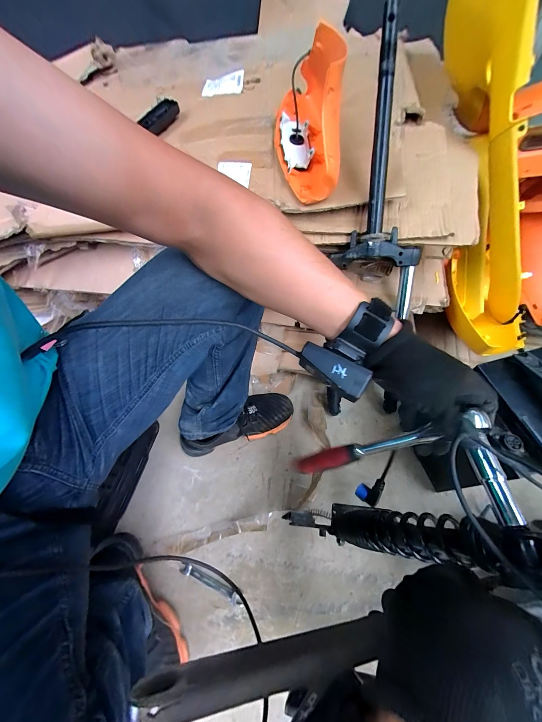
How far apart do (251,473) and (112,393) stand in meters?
0.371

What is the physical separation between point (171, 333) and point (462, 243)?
0.540 m

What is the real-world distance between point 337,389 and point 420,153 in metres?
0.564

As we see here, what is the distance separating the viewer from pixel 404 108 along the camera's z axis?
512 millimetres

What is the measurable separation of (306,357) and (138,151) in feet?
0.683

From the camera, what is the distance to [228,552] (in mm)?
521

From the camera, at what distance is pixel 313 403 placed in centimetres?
64.0

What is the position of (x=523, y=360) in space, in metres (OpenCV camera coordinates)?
(0.366, 0.000, 0.379)

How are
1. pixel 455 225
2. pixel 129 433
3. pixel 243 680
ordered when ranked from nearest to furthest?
pixel 243 680, pixel 129 433, pixel 455 225

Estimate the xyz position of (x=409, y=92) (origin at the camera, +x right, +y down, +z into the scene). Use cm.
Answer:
(25.5, -49.6, 48.2)

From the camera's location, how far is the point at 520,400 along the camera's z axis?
380mm

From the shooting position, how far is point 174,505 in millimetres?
573

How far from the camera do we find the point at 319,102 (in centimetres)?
47.6

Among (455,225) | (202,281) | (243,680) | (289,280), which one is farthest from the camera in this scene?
(455,225)

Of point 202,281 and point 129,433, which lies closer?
point 202,281

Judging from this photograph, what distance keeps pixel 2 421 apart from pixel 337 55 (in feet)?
2.020

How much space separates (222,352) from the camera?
1.262 feet

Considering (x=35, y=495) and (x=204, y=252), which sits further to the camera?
(x=35, y=495)

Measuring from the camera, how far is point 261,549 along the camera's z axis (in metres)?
0.517

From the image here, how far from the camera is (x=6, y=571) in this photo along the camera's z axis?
0.761 ft

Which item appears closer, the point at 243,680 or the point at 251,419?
the point at 243,680

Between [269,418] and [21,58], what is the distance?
55.5 cm

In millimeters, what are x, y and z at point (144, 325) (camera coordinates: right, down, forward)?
(-150, -42, 309)
